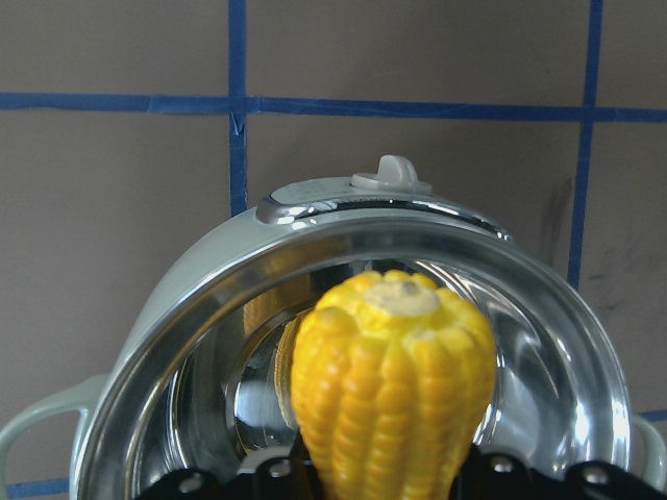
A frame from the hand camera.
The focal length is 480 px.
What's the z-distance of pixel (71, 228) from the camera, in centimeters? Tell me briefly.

The estimated depth of pixel (71, 228) from the camera is 28.8 centimeters.

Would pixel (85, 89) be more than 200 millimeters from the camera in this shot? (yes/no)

yes

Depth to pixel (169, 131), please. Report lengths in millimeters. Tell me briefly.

The camera is separated from pixel (169, 131) by 290 millimeters.

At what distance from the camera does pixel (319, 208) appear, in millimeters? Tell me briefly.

The z-distance from the camera to pixel (319, 208) is 191 millimeters.

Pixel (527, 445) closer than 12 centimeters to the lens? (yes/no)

no

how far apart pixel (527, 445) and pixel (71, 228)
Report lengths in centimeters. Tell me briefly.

The vector from pixel (527, 445) to pixel (71, 228) has a length of 28.9 centimeters.

